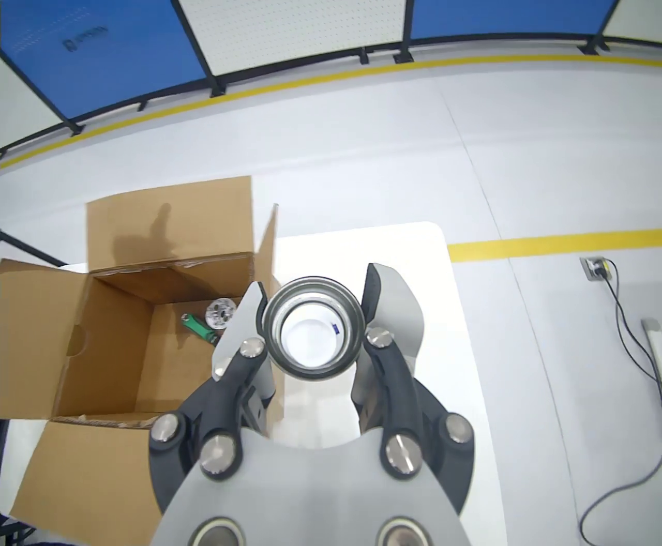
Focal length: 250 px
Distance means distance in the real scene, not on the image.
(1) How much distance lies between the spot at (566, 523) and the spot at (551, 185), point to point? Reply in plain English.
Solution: Estimated: 1.44 m.
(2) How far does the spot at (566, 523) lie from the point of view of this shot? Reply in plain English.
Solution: Somewhere near 0.70 m.
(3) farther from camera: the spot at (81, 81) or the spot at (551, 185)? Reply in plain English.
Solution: That's the spot at (81, 81).
